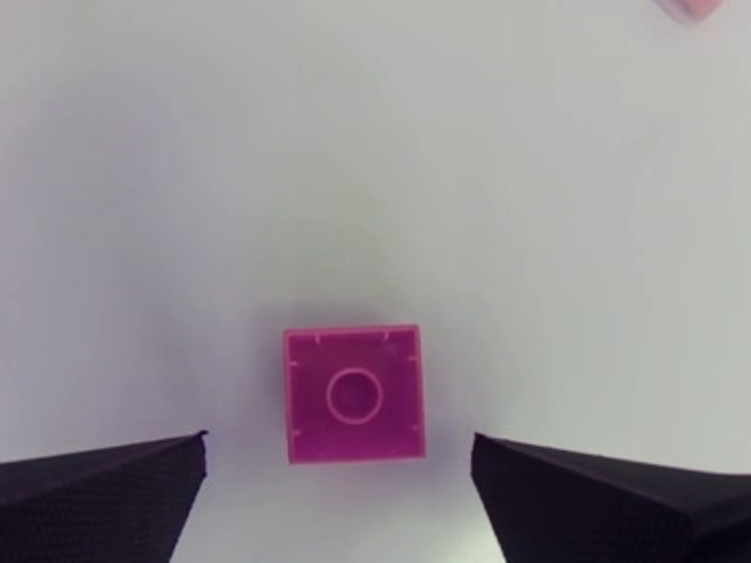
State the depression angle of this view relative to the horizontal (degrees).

77°.

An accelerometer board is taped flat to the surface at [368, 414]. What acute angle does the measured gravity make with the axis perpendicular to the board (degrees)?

1°.

